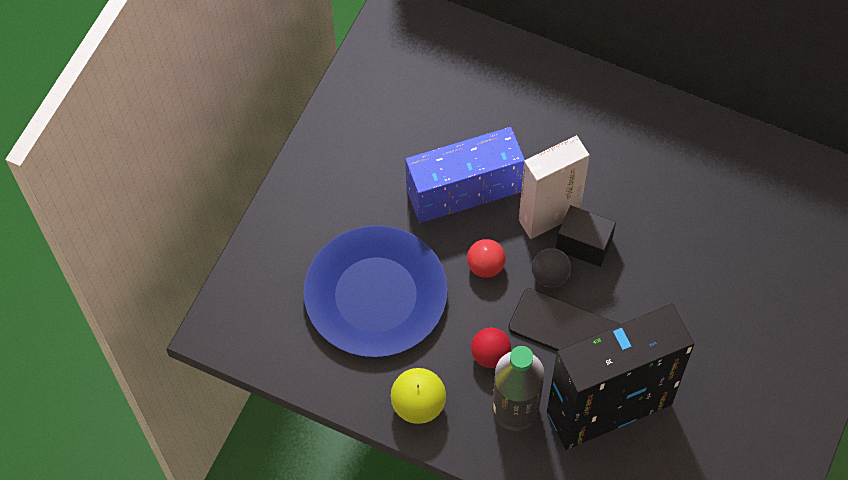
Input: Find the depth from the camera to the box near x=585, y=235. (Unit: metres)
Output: 2.36 meters
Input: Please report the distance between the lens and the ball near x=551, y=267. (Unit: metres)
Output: 2.34 meters
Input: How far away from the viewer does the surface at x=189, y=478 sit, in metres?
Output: 3.12 meters
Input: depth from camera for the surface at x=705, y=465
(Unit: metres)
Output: 2.27 meters
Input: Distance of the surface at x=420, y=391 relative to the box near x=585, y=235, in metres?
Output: 0.34 meters
